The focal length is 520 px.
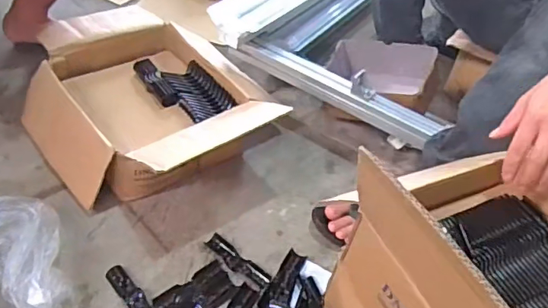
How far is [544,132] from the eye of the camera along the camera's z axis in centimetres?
64.0

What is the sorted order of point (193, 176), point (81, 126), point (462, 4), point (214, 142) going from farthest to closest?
point (462, 4) → point (193, 176) → point (81, 126) → point (214, 142)

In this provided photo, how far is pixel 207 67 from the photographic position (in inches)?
40.66

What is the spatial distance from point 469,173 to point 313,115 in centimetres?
51.2

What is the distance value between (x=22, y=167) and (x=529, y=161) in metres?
0.848

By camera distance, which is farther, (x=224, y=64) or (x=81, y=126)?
(x=224, y=64)

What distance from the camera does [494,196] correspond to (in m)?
0.724

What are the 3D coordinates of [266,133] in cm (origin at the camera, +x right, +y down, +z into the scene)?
(-1.9, -4.3, 110.5)

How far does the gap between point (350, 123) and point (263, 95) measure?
224 mm

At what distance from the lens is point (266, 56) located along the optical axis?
110.1 cm

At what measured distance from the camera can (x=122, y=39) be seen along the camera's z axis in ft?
3.571

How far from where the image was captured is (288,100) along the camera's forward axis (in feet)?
3.975

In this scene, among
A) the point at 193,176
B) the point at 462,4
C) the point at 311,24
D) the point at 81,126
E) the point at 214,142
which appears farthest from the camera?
the point at 311,24

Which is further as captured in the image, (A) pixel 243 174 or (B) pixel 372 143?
(B) pixel 372 143

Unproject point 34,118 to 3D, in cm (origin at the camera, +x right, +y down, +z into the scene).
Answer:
(-47.3, -7.1, 98.4)

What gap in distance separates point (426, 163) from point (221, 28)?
0.477m

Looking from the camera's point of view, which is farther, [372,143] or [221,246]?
[372,143]

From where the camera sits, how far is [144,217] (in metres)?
0.906

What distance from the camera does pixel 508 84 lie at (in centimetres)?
80.3

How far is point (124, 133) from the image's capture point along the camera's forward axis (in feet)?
3.118

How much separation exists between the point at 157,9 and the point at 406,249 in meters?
1.042

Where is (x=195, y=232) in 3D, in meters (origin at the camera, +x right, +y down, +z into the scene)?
(-0.140, 0.139, 0.897)

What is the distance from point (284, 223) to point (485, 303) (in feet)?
1.722
